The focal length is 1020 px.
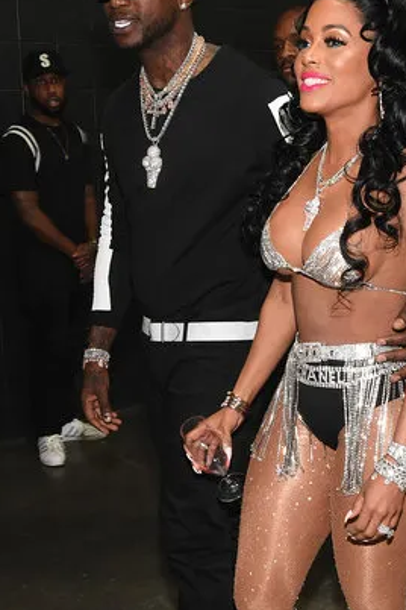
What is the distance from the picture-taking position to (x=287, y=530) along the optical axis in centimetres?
215

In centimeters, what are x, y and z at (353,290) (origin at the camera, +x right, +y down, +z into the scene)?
(30, -3, 204)

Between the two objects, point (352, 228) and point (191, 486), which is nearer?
point (352, 228)

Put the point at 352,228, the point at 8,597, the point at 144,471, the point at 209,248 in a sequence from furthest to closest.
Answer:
the point at 144,471, the point at 8,597, the point at 209,248, the point at 352,228

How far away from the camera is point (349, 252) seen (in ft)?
6.51

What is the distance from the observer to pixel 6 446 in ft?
17.8

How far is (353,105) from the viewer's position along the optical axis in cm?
206

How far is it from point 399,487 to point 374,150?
25.9 inches

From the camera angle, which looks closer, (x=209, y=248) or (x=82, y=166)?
(x=209, y=248)

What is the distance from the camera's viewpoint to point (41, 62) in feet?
16.4

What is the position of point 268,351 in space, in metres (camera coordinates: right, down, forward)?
(0.15, 0.11, 2.34)

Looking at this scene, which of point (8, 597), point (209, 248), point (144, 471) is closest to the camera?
point (209, 248)

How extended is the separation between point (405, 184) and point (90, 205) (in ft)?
11.3

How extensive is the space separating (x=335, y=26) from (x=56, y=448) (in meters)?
3.44

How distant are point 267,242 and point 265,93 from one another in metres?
0.49

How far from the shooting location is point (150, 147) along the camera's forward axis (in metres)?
2.48

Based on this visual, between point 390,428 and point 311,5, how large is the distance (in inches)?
34.3

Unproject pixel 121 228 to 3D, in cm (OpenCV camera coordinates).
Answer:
(-21, -20, 268)

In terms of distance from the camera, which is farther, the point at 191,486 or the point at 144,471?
the point at 144,471

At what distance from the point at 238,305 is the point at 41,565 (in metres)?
1.84

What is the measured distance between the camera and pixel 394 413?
2.07 meters

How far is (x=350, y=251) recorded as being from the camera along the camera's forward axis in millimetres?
1988

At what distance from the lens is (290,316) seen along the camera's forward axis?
231cm
